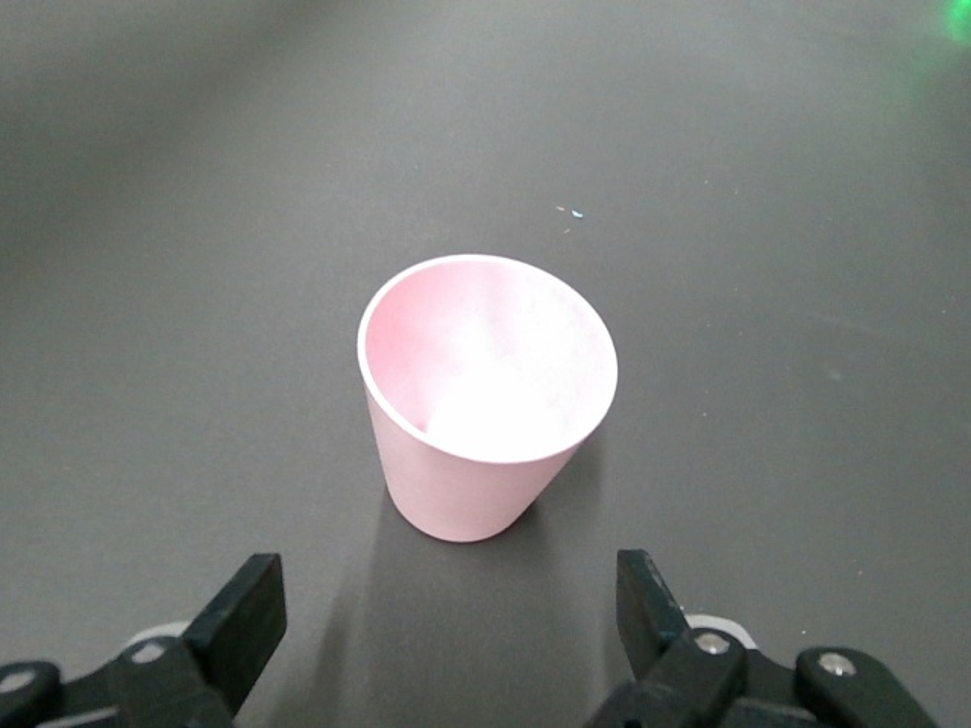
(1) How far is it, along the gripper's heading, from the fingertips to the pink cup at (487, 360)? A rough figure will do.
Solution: 6 cm
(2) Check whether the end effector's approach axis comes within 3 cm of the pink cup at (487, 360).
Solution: no
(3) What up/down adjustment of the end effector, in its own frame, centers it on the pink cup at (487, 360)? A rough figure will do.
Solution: 6 cm up
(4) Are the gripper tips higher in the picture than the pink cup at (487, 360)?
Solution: no
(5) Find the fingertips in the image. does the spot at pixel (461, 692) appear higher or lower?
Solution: lower
